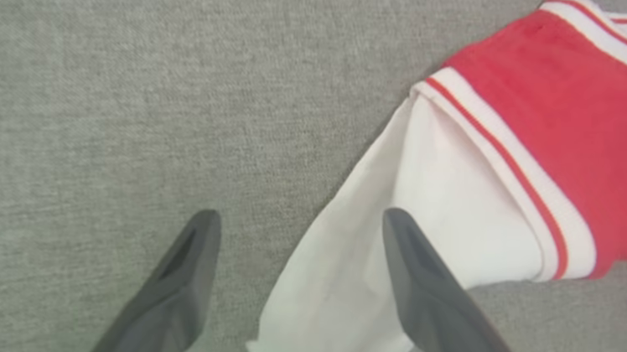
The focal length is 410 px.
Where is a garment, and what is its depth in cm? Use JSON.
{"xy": [611, 135], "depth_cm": 14.5}
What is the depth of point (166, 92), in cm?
13.6
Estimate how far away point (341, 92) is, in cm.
15.3
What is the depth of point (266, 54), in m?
0.147
